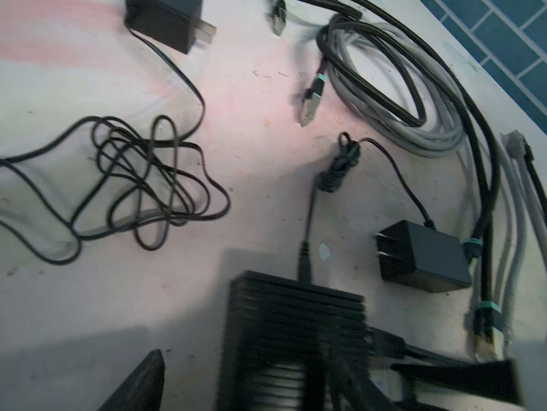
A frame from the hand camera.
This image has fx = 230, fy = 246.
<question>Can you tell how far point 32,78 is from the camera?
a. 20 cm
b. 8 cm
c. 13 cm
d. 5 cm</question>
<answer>c</answer>
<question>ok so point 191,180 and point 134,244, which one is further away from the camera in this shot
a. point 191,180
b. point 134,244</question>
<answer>a</answer>
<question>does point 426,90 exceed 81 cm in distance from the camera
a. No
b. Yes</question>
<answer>a</answer>
